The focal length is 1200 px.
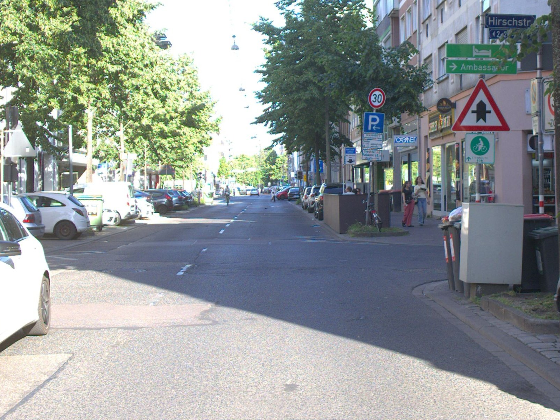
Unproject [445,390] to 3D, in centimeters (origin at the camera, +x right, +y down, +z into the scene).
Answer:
(127, 138, 924)

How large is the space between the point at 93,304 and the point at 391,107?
23029mm

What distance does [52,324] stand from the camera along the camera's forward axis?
1269cm

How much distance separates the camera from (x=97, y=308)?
15254 millimetres

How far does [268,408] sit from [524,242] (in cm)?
755

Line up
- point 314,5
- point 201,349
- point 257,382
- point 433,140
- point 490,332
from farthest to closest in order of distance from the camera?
point 314,5
point 433,140
point 490,332
point 201,349
point 257,382

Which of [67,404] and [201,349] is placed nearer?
[67,404]

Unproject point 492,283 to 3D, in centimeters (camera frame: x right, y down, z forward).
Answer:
(269, 93, 1520)

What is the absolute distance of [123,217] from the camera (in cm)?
4652

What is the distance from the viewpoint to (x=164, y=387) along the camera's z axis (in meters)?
9.18

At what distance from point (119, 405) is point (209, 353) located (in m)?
2.75

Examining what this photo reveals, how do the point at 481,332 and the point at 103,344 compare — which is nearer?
the point at 103,344

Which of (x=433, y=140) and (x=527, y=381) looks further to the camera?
(x=433, y=140)

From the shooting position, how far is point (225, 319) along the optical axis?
14.0 metres

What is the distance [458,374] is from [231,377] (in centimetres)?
197

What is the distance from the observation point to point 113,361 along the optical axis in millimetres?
10635

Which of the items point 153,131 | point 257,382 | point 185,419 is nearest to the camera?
point 185,419

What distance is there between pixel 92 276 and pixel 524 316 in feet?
30.5

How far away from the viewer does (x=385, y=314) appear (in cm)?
1469

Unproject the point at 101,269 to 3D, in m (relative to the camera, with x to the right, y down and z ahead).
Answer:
(-3.21, 1.06, 21.55)

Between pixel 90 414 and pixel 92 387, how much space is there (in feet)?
3.05

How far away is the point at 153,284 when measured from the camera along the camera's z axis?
60.4 ft

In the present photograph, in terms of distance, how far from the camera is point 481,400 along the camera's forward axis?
8.93m
